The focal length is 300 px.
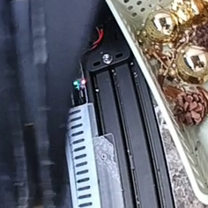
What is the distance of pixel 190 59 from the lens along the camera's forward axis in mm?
346

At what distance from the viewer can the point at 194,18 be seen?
1.215 feet

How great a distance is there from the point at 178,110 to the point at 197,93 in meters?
0.03

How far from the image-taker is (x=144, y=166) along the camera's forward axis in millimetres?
363

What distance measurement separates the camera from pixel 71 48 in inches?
2.51

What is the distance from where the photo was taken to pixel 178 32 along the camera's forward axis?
0.38 meters

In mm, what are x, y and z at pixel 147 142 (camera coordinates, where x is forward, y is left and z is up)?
(375, -55, -47)

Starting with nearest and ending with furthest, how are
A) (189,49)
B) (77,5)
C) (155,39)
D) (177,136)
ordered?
(77,5) → (177,136) → (189,49) → (155,39)

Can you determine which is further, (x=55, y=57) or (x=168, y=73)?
(x=168, y=73)

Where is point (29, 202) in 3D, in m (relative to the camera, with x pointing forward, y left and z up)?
(0.072, 0.018, -0.025)

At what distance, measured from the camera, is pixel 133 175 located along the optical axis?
0.37 metres

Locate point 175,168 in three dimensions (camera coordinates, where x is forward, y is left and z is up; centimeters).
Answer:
(34.7, -8.6, -7.6)

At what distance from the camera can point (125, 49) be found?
0.43 metres

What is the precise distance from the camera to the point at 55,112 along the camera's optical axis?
0.222 feet

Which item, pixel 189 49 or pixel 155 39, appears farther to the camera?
pixel 155 39

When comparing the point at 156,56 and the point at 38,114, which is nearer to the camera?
the point at 38,114

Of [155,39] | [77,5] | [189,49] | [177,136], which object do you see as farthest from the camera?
[155,39]

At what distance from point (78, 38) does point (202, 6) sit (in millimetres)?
359

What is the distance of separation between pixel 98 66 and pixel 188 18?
0.475 feet

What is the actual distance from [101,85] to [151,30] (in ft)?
0.34

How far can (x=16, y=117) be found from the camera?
0.216 ft

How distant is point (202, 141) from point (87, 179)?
152 mm
